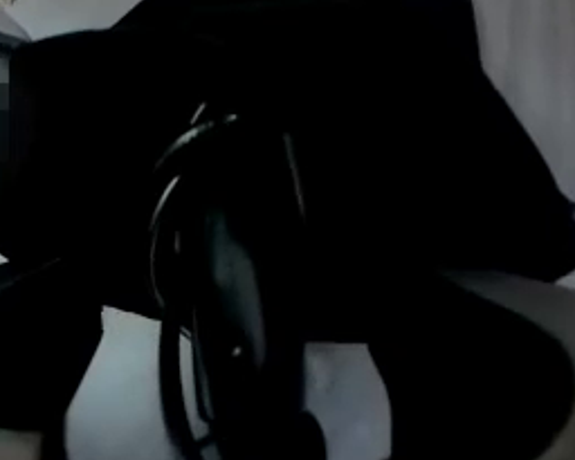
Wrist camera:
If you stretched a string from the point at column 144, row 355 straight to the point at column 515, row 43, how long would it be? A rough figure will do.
The distance is about 24 centimetres.
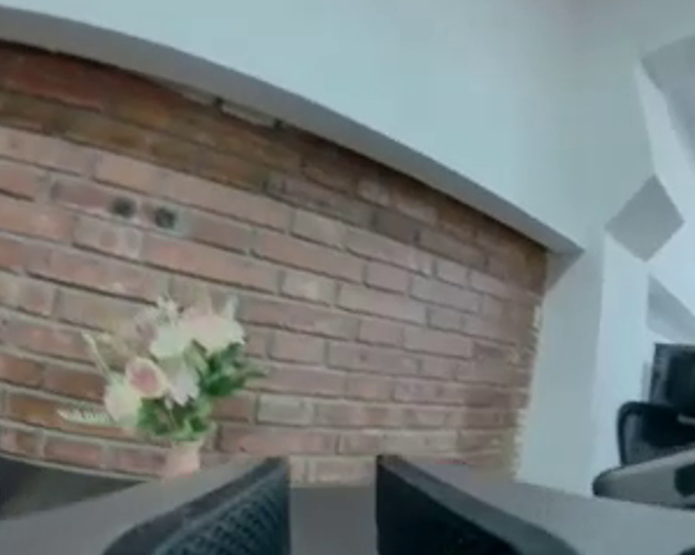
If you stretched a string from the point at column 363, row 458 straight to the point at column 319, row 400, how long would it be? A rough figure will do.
The distance is about 18 centimetres.
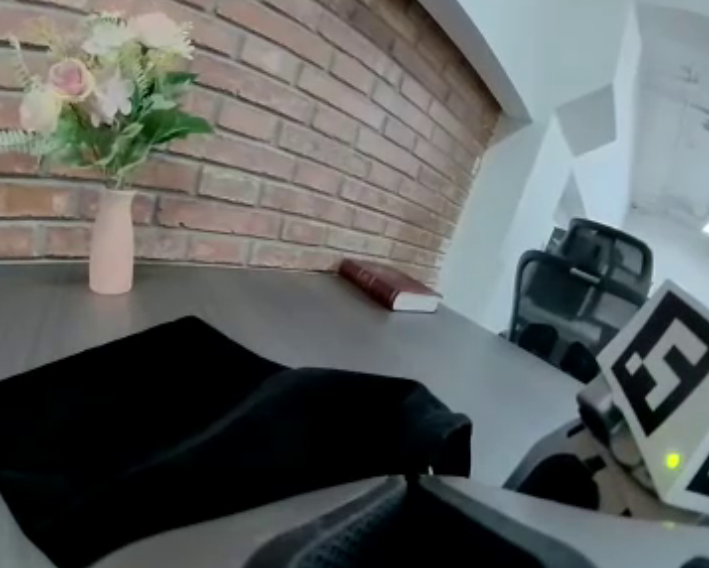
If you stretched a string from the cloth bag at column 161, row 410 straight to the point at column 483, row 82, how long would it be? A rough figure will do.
The distance is about 113 centimetres.
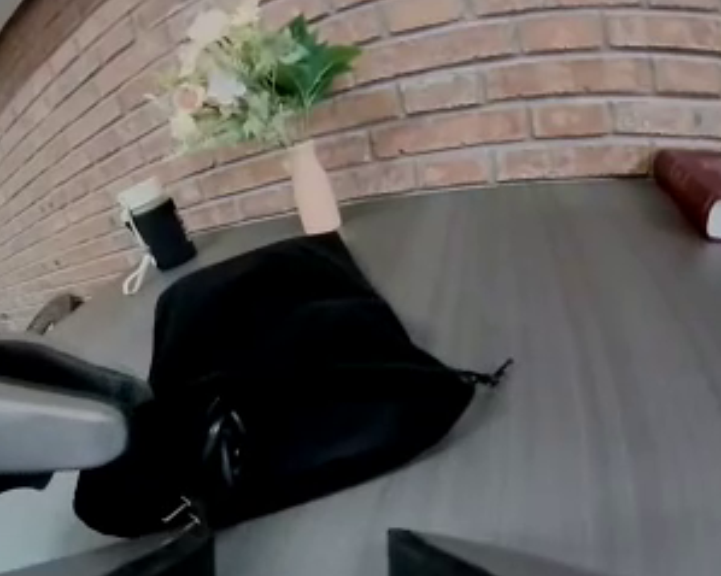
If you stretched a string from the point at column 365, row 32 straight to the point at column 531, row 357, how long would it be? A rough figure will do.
The distance is about 52 centimetres.
